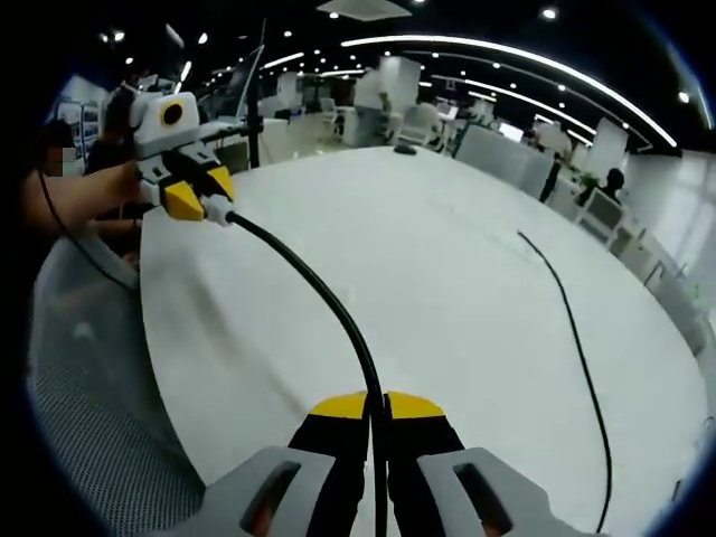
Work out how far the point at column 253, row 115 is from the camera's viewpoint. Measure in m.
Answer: 0.606
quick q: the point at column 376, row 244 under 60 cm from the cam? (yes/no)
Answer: Yes.
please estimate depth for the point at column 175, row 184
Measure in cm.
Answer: 14.2
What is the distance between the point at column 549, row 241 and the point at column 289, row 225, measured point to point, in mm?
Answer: 653
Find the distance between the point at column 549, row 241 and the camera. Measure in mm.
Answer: 508
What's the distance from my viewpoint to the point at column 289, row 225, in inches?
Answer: 15.2
